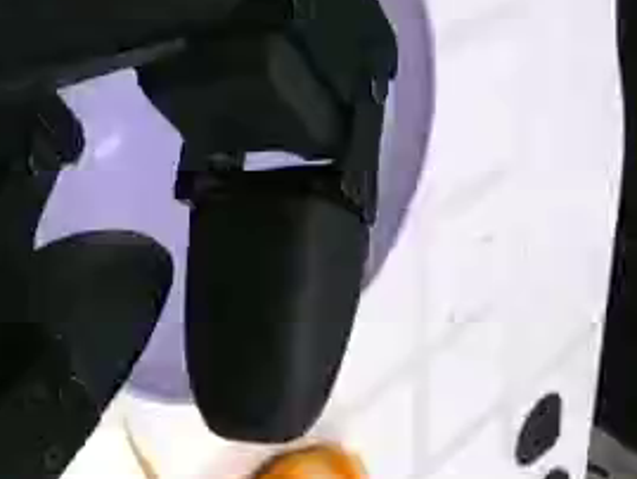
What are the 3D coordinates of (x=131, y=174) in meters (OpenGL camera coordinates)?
(-0.066, 0.023, -0.325)

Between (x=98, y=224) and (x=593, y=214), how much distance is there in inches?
15.00

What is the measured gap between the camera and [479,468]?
589 mm

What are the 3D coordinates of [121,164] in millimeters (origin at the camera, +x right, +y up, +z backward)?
(-68, 26, -321)

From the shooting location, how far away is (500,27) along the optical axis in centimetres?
47.3

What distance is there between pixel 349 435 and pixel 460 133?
162 mm

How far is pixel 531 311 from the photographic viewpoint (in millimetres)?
581

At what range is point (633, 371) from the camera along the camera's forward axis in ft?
3.193

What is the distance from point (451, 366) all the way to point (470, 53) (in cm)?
17.6

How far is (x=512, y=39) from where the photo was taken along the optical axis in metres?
0.483

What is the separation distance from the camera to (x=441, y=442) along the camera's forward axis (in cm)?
54.5

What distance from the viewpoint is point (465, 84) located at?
46.4cm

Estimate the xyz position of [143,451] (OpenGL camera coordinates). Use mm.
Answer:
(-70, -85, -368)

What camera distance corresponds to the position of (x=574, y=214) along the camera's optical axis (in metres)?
0.588

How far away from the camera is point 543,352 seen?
0.610m

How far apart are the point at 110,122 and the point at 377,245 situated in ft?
0.480
